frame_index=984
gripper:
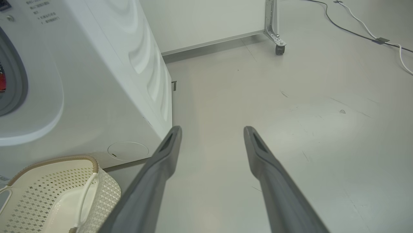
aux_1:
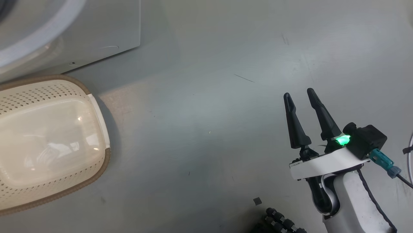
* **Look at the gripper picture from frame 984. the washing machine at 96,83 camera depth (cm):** 30
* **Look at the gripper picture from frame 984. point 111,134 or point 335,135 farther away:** point 335,135
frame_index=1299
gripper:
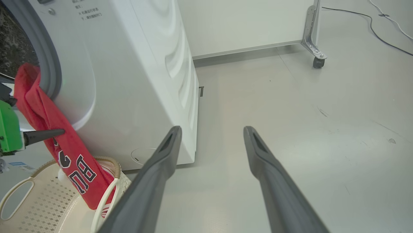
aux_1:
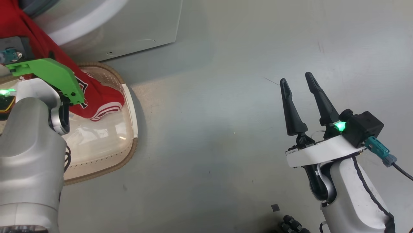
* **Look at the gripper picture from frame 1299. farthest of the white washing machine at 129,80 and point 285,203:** white washing machine at 129,80
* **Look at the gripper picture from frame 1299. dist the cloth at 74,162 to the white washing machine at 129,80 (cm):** 23
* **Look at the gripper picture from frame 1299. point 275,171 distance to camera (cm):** 8
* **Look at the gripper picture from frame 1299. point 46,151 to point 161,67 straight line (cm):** 40
